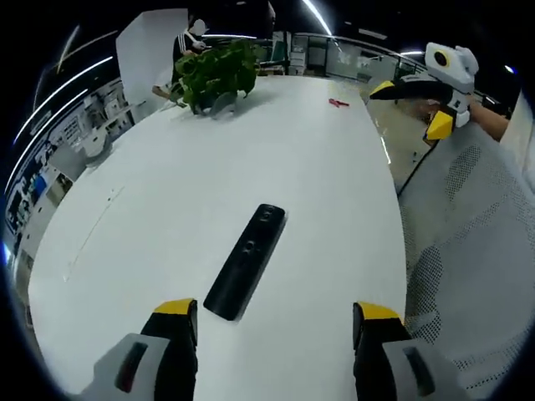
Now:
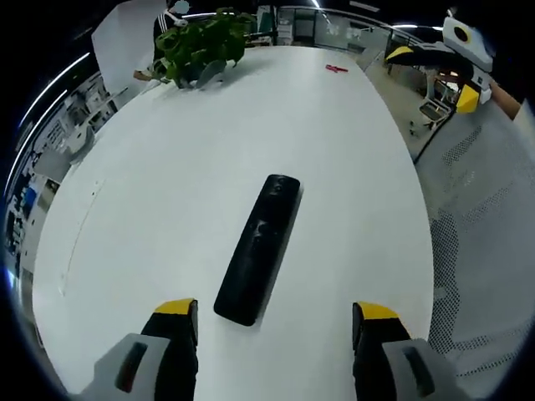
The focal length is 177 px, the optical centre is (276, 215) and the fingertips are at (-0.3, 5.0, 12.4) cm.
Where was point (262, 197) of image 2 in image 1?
[253, 222]
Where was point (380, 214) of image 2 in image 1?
[355, 238]
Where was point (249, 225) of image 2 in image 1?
[240, 242]
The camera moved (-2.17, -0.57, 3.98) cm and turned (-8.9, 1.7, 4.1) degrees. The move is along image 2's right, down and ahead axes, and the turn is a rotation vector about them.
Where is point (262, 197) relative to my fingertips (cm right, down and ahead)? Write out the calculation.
In image 1: (253, 222)
Lens distortion: small
Without the rotation = (253, 222) rotated by (8.9, -1.7, -4.1) degrees = (247, 196)
Disparity in x = 247 − 262 = -15 px
Pixels from centre = 247 − 276 = -29 px
Depth = (focal length × move right − pixels from centre × move ahead) / disparity = (177 × (-2.17) − (-29) × 3.98) / (-15) = (-384.09 − (-115.42)) / (-15) = -268.67 / (-15) = 17.9 cm
Right of the camera = (x − centre x) × depth / focal length = (262 − 276) × 17.9 / 177 = -1.4 cm
Down from the camera = (y − centre y) × depth / focal length = (197 − 215) × 17.9 / 177 = -1.8 cm
Offset = (right, down, depth) − fingertips = (-1.4, -1.8, 17.9) − (-0.3, 5.0, 12.4) = (-1.1, -6.8, 5.5) cm
Is that point where the fingertips would close? no
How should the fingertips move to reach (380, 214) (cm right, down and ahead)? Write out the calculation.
In image 1: (355, 238)
Lens distortion: too large to triangulate
Depth ≈ 17.8 cm
Right of the camera ≈ 12.0 cm
Down from the camera ≈ -0.1 cm
Offset = (right, down, depth) − fingertips = (12.0, -0.1, 17.8) − (-0.3, 5.0, 12.4) = (12.3, -5.1, 5.4) cm
Is that point where the fingertips would close? no
